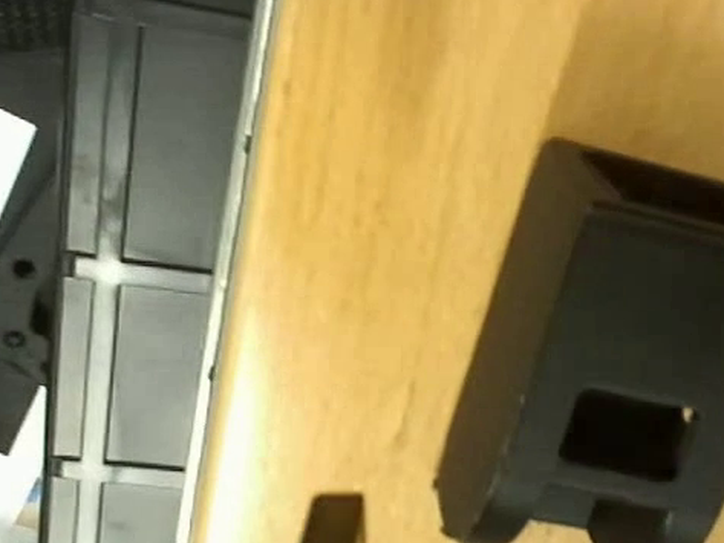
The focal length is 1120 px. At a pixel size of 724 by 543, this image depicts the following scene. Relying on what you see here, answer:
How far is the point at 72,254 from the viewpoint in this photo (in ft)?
1.445

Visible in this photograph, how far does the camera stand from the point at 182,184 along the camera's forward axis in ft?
1.415

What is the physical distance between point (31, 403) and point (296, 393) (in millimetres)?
289

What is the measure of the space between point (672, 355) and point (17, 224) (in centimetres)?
34.0

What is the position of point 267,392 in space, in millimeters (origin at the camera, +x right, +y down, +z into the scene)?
(-20, 26, 241)

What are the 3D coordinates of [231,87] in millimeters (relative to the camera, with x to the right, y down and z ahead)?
(-46, -65, 418)

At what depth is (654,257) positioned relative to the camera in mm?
186

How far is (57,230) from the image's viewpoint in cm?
43.9

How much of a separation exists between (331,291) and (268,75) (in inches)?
1.76

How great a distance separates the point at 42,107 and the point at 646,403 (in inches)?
12.55

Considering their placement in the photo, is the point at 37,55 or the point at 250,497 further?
the point at 37,55

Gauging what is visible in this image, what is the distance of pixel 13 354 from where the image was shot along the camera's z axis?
48.1cm

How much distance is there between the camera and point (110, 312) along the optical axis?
1.477ft

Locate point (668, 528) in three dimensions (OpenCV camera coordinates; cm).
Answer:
(5.8, 4.9, 20.7)

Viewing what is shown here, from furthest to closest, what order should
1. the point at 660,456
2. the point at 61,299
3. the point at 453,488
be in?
the point at 61,299 > the point at 453,488 > the point at 660,456

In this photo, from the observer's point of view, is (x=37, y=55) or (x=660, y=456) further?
(x=37, y=55)

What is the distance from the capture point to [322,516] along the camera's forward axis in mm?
145

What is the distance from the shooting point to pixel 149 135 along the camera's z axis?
0.423 m

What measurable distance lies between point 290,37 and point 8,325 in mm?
300

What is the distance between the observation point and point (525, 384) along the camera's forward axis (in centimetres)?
19.6

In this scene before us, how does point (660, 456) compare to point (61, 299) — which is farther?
point (61, 299)

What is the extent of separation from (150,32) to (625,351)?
0.870 ft

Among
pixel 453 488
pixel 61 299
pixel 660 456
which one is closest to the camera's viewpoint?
pixel 660 456
